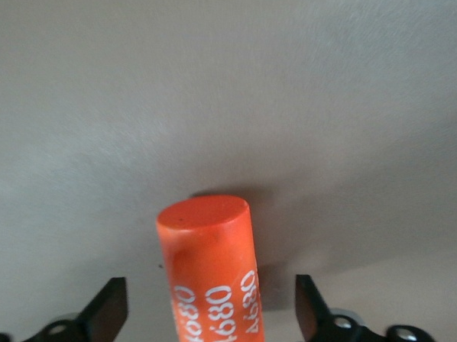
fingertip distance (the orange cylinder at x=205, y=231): 0.052 meters
